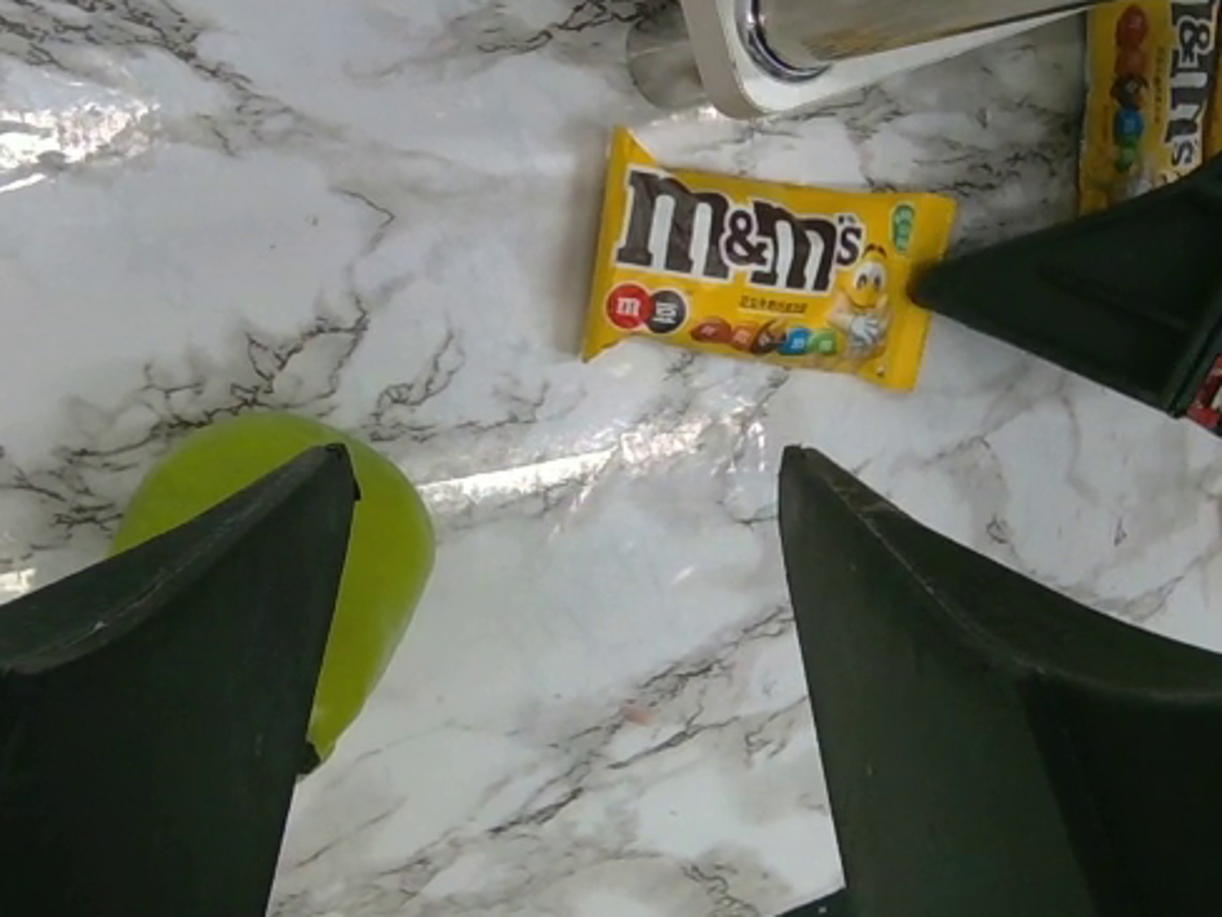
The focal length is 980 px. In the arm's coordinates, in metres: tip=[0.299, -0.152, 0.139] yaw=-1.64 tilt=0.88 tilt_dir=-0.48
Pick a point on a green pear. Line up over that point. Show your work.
Green pear: at (386, 554)
Spot straight below the gripper: (378, 378)
Offset right in the picture ≈ -0.012 m
Offset up in the picture ≈ -0.030 m
Picture right, in the arm's axes = (cos(yaw), sin(yaw)) = (cos(-1.64), sin(-1.64)) = (-0.069, -0.998)
Picture up, in the arm's axes = (-sin(yaw), cos(yaw)) = (0.998, -0.069)
Move = offset right × picture right + offset up × picture up = -0.012 × (-0.069, -0.998) + (-0.030) × (0.998, -0.069) = (-0.029, 0.014) m
Target = tip + move = (0.299, -0.152) + (-0.029, 0.014) = (0.270, -0.138) m
Length of the move = √((-0.029)² + 0.014²) = 0.032 m
Lined up to begin with (within 0.02 m)? 0.032 ≥ 0.02, so no
